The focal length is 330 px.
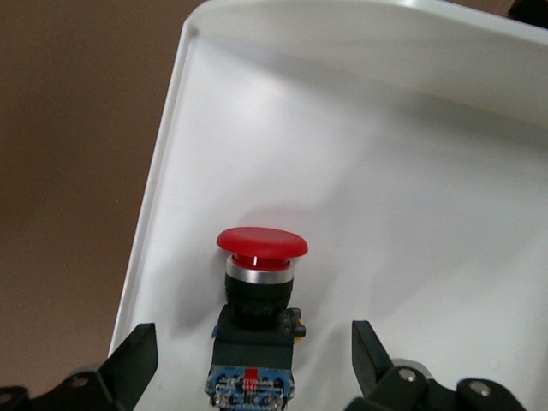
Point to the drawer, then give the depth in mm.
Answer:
(411, 171), 168 mm

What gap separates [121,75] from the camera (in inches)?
11.55

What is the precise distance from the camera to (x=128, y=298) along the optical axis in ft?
0.532

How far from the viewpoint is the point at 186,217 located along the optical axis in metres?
0.162

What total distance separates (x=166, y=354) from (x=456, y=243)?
162 mm

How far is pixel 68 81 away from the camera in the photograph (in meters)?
0.291

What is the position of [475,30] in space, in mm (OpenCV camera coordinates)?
(63, -56, 103)

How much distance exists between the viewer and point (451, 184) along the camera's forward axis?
6.71 inches

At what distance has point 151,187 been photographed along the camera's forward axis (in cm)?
16.0

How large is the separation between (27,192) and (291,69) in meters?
0.276

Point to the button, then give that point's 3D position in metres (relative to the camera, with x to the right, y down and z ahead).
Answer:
(255, 295), at (-0.008, 0.036, 0.135)

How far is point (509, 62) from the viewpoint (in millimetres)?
119

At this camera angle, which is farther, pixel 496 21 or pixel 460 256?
pixel 460 256

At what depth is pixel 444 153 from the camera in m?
0.168

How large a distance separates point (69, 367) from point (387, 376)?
0.326m

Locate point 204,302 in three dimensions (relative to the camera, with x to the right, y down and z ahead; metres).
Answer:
(-0.036, 0.048, 0.166)

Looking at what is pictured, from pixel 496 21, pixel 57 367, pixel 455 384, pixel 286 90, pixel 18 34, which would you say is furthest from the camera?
pixel 57 367

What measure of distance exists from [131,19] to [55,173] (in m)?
0.154

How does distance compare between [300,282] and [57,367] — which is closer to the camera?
[300,282]
